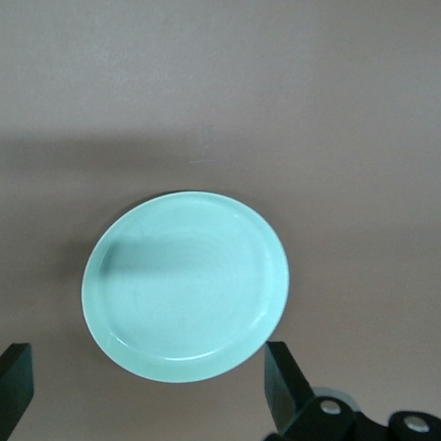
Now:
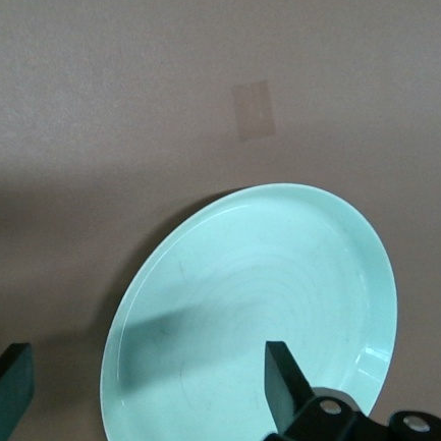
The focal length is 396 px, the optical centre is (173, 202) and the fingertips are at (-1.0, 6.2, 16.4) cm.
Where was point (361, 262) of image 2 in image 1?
[269, 253]
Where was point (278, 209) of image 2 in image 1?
[213, 208]
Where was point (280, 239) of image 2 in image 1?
[212, 226]
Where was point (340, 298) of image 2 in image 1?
[252, 273]
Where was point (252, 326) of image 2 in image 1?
[185, 274]
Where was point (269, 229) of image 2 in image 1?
[205, 218]
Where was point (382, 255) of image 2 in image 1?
[282, 253]
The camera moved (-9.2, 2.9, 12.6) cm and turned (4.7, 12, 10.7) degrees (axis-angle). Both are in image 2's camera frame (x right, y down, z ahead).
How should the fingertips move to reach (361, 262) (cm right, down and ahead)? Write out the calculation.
Match in image 1: (269, 253)
Lens distortion: small
Without the rotation = (269, 253) rotated by (-4.7, -12, -10.7) degrees = (196, 273)
Disparity in x = 196 - 361 = -165 px
Pixels from centre = 196 - 173 = 23 px
Depth = (focal length * move right - pixels from centre * move ahead) / disparity = (396 * (-9.2) - 23 * 12.6) / (-165) = (-3643.2 - 289.8) / (-165) = -3933 / (-165) = 23.8 cm
Right of the camera = (x - centre x) * depth / focal length = (361 - 173) * 23.8 / 396 = 11.3 cm
Down from the camera = (y - centre y) * depth / focal length = (262 - 202) * 23.8 / 396 = 3.6 cm
Offset = (right, down, depth) - fingertips = (11.3, 3.6, 23.8) - (-1.0, 6.2, 16.4) = (12.3, -2.6, 7.4) cm
Between the fingers? no
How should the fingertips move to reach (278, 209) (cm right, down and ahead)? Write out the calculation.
Match in image 1: (213, 208)
Lens distortion: small
Without the rotation = (213, 208) rotated by (-4.7, -12, -10.7) degrees = (134, 241)
Disparity in x = 134 - 278 = -144 px
Pixels from centre = 134 - 173 = -39 px
Depth = (focal length * move right - pixels from centre * move ahead) / disparity = (396 * (-9.2) - (-39) * 12.6) / (-144) = (-3643.2 - (-491.4)) / (-144) = -3151.8 / (-144) = 21.9 cm
Right of the camera = (x - centre x) * depth / focal length = (278 - 173) * 21.9 / 396 = 5.8 cm
Down from the camera = (y - centre y) * depth / focal length = (209 - 202) * 21.9 / 396 = 0.4 cm
Offset = (right, down, depth) - fingertips = (5.8, 0.4, 21.9) - (-1.0, 6.2, 16.4) = (6.8, -5.8, 5.5) cm
Between the fingers? no
